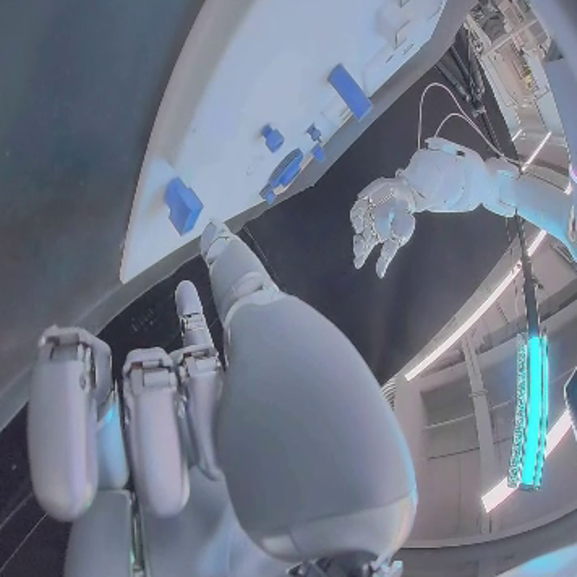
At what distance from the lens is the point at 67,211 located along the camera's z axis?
66mm

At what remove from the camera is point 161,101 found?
0.08 meters

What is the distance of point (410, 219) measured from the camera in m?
0.35

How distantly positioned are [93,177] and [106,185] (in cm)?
1.1

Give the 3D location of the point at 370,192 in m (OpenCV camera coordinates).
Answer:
(0.146, -0.138, 0.371)

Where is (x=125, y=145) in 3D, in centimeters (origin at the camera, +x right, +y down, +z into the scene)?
(-7.1, -5.6, 7.6)

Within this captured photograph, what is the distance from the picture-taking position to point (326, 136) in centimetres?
36.9

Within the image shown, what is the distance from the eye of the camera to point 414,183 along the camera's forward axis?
34.1cm

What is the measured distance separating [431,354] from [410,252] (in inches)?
70.23

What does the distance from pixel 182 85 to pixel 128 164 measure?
0.04 meters

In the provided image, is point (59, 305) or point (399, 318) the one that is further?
point (399, 318)

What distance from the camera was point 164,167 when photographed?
0.341 feet

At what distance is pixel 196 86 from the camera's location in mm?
73

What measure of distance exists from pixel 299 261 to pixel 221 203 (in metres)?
0.87

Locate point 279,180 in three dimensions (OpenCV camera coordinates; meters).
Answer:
(-0.010, -0.121, 0.299)

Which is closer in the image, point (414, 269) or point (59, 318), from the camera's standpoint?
point (59, 318)

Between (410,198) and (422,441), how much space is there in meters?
3.35

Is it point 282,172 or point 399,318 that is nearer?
point 282,172

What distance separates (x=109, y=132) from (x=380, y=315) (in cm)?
136.6

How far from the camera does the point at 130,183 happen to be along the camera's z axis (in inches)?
3.78

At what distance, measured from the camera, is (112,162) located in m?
0.08

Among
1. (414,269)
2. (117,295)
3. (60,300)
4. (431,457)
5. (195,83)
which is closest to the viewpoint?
(195,83)

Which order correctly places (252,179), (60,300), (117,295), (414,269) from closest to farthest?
1. (60,300)
2. (117,295)
3. (252,179)
4. (414,269)
